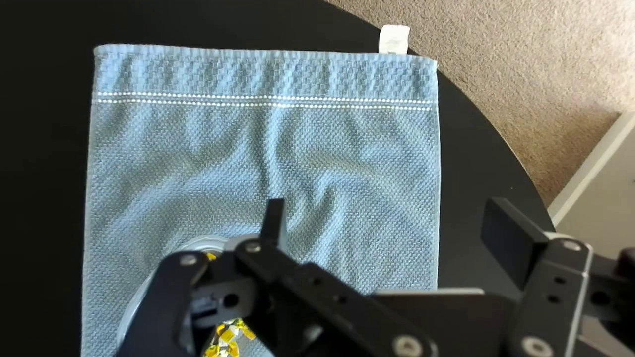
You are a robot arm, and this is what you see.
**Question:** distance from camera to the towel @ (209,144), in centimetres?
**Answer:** About 42.3 centimetres.

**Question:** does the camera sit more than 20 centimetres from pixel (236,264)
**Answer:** No.

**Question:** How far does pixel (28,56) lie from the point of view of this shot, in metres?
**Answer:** About 0.410 metres.

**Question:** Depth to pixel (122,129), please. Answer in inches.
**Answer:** About 16.5 inches.

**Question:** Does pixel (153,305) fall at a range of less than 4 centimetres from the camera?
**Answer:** No.

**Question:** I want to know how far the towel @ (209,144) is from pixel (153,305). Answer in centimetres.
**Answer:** About 35.3 centimetres.

